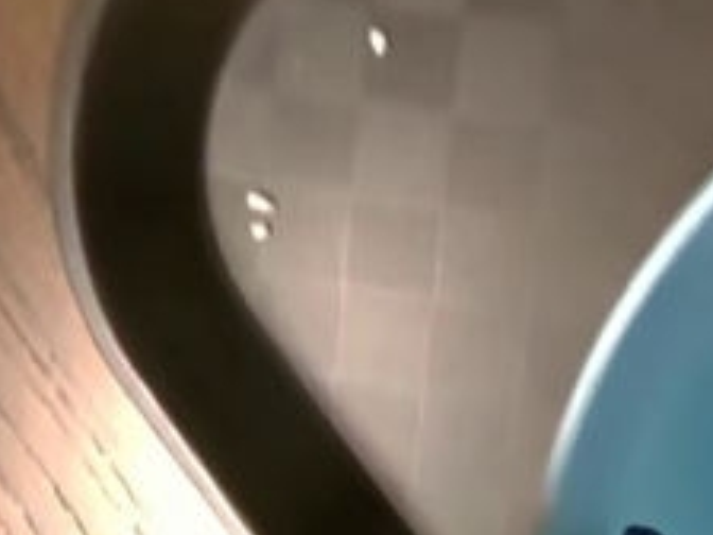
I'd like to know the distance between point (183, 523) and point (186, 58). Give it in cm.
6.8 cm

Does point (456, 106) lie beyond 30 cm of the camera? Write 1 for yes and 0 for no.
0

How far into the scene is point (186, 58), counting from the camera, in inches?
5.6 in

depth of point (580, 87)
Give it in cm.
12.8 cm

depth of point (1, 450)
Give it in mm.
167 mm

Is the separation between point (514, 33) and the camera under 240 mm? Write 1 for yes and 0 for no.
1

